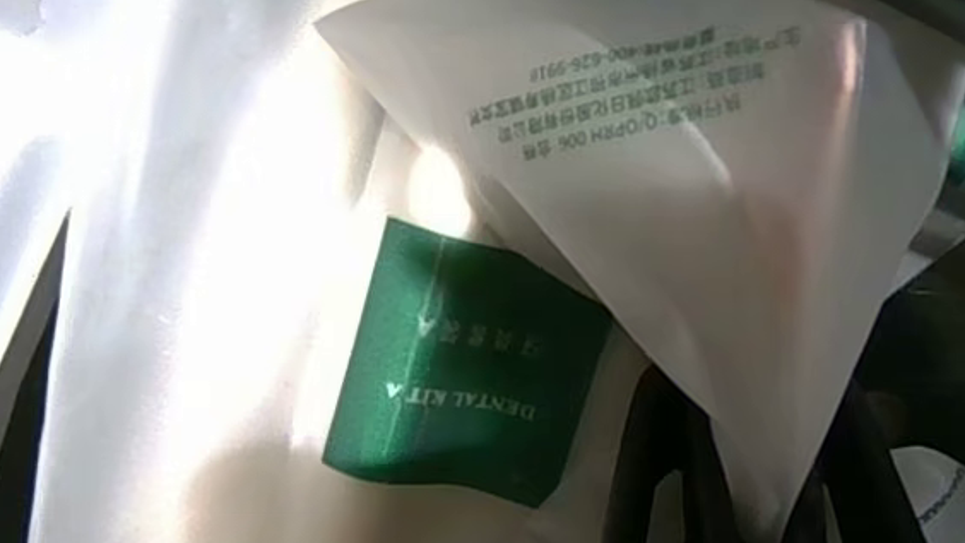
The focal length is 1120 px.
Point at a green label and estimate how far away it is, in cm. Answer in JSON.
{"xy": [479, 341], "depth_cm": 12.8}
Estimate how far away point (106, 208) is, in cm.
12.9
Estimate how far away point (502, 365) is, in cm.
12.9
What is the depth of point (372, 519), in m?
0.133
